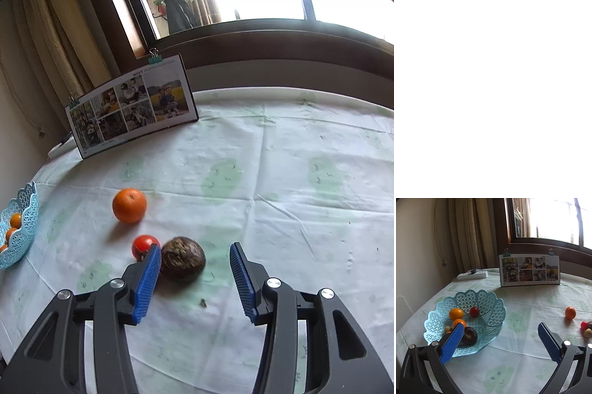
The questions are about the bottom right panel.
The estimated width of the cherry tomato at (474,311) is 2.8 cm.
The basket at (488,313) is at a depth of 26.1 cm.
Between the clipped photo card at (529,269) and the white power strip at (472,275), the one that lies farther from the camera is the white power strip.
